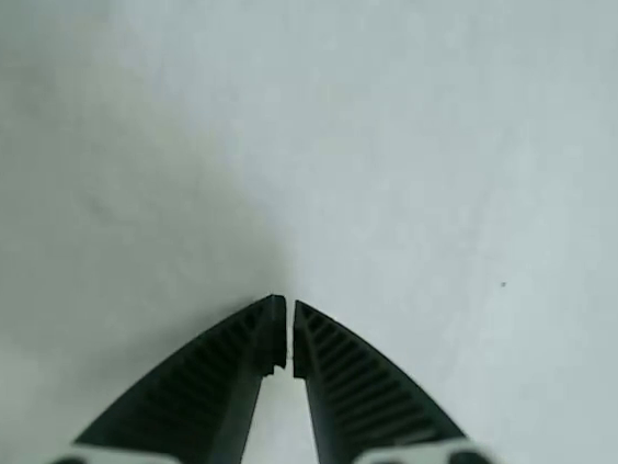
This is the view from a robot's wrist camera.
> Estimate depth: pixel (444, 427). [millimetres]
about 85 mm
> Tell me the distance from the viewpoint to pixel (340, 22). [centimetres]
about 12.1 cm
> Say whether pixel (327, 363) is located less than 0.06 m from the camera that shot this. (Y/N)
N
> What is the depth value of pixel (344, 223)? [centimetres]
about 12.7 cm
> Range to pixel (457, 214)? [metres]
about 0.131 m
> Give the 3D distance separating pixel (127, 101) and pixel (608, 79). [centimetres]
about 12.5 cm
